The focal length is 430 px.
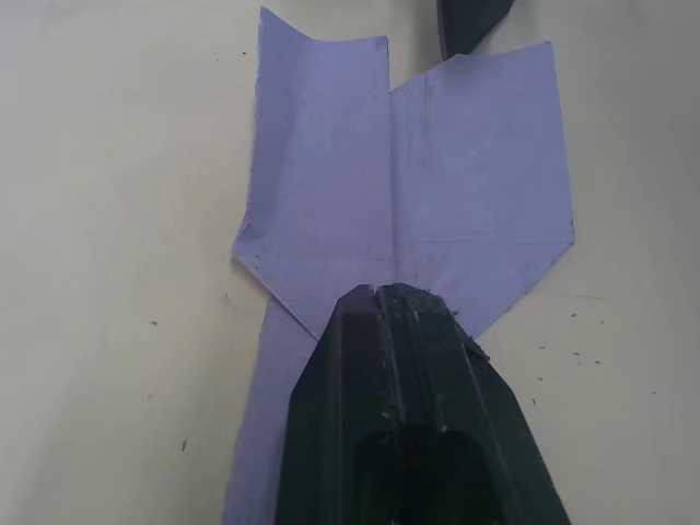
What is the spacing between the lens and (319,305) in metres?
0.096

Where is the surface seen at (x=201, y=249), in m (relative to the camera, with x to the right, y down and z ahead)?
(-0.038, -0.003, 0.110)

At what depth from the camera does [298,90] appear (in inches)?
4.98

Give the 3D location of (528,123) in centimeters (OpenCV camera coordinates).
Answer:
(5.1, -4.0, 12.3)

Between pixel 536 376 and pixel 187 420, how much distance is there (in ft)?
0.256

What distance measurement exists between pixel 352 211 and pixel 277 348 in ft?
0.133

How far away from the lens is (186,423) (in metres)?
0.090

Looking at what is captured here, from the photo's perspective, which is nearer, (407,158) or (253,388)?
(253,388)

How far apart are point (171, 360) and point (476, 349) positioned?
0.067 metres

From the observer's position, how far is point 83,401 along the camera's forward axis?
0.091 m

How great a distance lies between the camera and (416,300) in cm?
7.6

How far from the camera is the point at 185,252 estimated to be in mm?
109

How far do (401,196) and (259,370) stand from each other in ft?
0.187

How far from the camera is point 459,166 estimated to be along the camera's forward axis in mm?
116

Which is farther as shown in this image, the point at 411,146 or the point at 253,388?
the point at 411,146

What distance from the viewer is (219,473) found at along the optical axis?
0.084m

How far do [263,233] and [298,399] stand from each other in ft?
0.163

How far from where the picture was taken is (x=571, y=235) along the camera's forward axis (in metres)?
0.108

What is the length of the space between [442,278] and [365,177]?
34 millimetres

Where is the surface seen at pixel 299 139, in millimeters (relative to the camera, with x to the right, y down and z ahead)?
(-14, -34, 119)
